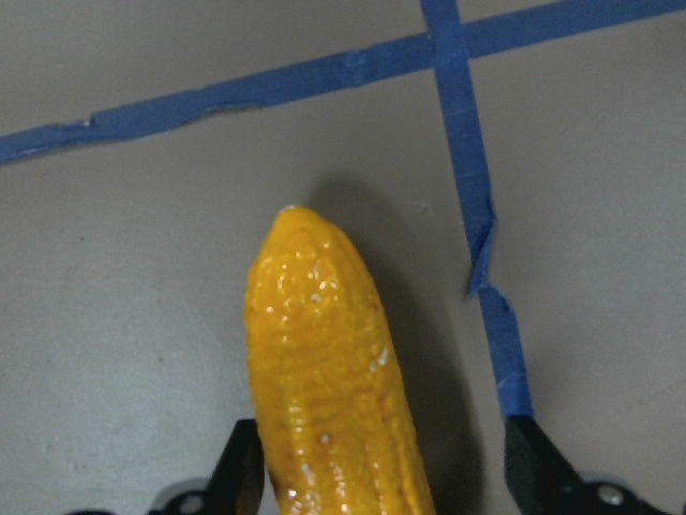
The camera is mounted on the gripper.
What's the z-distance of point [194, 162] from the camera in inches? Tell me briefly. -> The depth is 5.7 in.
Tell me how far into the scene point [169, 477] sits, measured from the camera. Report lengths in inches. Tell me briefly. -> Maybe 6.4 in.
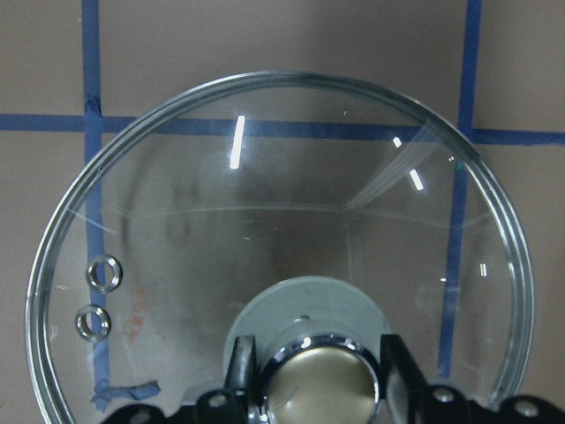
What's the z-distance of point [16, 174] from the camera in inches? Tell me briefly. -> The depth is 9.9 in.
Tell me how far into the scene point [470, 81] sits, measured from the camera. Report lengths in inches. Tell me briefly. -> Maybe 10.5 in.
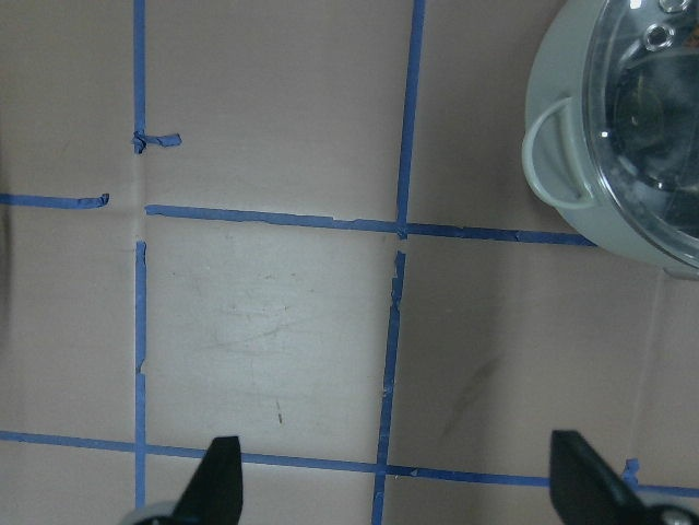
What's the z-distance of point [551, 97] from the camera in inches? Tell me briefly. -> The depth is 13.8 in.
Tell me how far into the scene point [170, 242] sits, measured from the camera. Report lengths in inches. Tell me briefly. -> Maybe 18.5 in.
